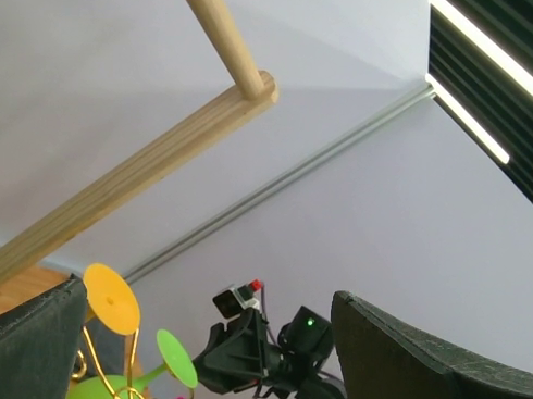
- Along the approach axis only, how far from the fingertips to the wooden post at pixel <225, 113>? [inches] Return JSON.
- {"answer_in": 14.1}
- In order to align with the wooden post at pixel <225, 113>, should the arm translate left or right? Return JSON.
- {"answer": "right"}
